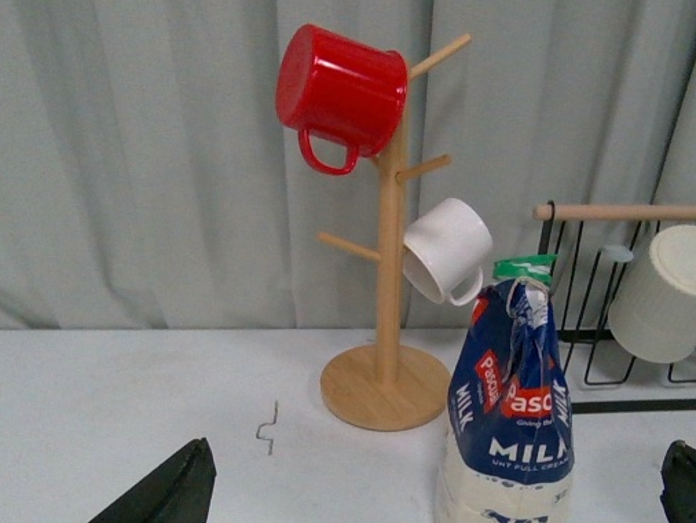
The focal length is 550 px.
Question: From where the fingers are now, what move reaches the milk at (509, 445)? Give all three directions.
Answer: 5.7cm to the right; 11.8cm down; 13.2cm forward

